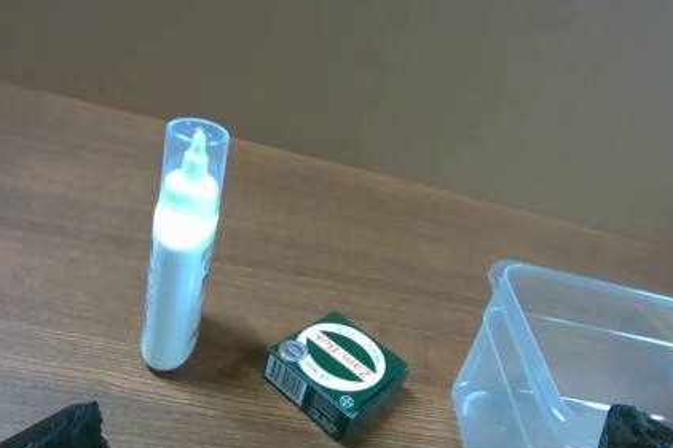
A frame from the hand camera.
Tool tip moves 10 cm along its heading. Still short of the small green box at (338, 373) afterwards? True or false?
true
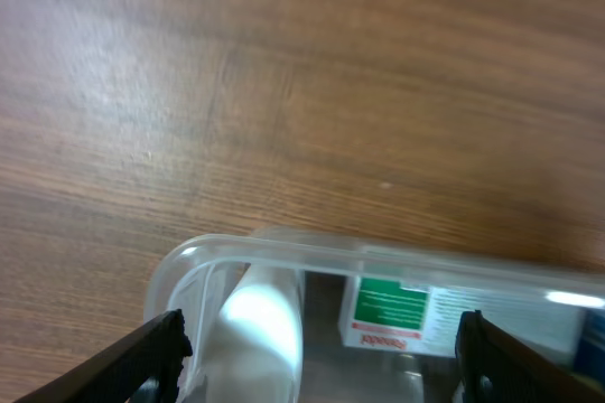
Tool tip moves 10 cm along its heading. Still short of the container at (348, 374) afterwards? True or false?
false
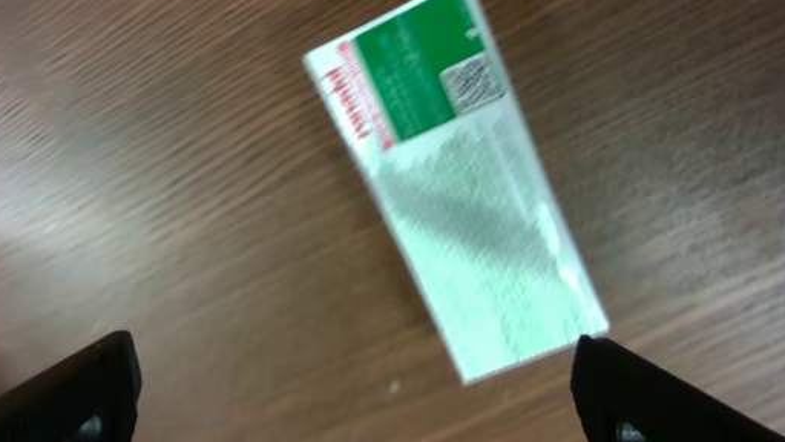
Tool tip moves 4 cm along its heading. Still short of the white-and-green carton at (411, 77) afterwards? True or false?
true
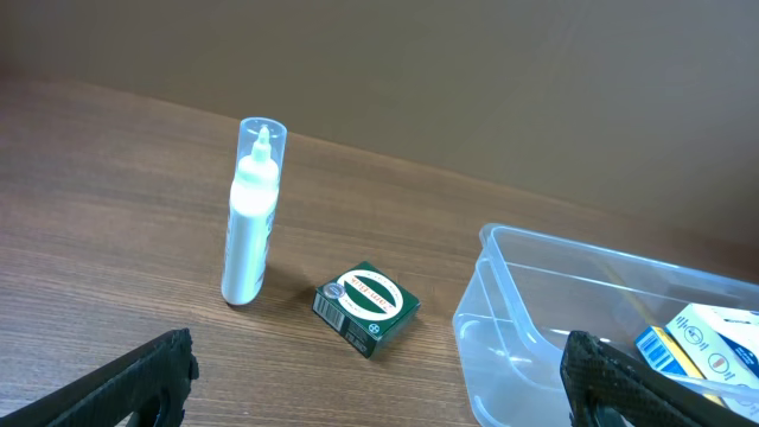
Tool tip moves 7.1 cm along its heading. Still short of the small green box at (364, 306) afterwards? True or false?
true
